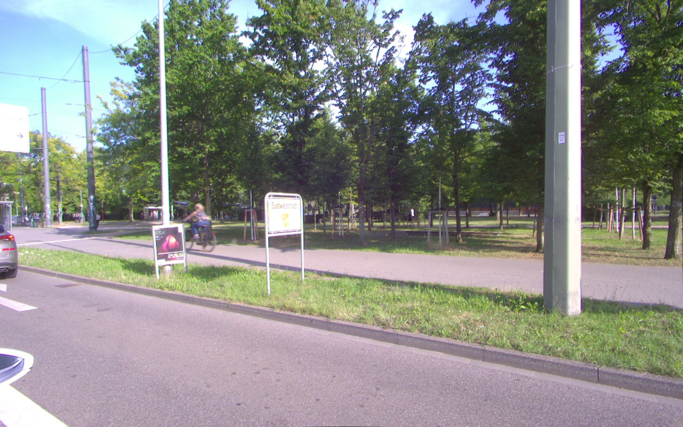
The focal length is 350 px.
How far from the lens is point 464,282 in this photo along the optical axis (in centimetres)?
664

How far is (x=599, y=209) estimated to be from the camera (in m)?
9.16

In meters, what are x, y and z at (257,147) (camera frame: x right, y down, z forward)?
(-3.94, -3.23, 16.22)

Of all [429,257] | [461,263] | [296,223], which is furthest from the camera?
[429,257]

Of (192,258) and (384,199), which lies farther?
(384,199)

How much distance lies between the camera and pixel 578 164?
179 inches

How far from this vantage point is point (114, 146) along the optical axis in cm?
2444

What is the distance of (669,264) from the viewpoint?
7.88m

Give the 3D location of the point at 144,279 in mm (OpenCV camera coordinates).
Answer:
(-4533, 1320, 8011)

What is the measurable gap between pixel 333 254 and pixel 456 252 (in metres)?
3.68

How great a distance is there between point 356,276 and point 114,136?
24.5 m

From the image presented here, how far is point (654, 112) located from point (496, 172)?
156 inches

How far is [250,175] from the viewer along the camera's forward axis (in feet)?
53.4

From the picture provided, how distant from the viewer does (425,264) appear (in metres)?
8.56

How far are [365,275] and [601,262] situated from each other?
5811mm

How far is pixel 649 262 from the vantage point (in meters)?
8.41

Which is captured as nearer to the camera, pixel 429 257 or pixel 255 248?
pixel 429 257

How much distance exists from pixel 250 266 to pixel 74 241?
15071 mm

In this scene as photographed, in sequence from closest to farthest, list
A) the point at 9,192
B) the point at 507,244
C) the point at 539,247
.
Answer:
the point at 539,247, the point at 507,244, the point at 9,192

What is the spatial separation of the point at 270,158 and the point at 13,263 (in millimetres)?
9855

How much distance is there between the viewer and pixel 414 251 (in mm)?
10858

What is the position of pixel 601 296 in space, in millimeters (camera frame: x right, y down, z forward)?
(4070, 1147, 5484)

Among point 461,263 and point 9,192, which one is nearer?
point 461,263
